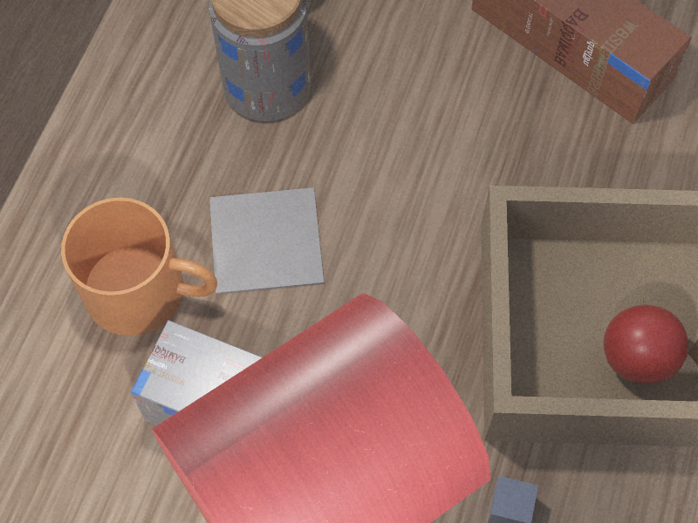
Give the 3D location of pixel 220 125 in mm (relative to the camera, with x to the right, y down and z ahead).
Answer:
(-121, -128, 1131)

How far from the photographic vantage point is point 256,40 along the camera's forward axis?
3.328ft

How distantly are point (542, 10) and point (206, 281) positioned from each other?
0.40 meters

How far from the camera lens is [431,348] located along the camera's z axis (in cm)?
103.6

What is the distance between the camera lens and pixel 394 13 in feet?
3.88

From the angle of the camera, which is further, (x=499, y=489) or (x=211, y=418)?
(x=499, y=489)

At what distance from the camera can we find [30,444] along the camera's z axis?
1.00 m

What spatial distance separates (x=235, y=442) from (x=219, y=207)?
64.8 centimetres

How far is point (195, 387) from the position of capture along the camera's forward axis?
94.4cm

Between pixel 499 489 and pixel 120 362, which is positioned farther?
pixel 120 362

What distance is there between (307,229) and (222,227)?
7.6cm

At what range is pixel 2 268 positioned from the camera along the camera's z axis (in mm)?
1070

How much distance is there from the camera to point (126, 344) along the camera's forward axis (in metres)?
1.04

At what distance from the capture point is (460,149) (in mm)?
1119

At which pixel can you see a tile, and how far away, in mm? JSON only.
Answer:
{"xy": [265, 241], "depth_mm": 1076}

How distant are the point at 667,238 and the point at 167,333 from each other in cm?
44.5

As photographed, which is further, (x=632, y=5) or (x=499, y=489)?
(x=632, y=5)

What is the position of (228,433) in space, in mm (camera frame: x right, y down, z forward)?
(-46, 66, 462)
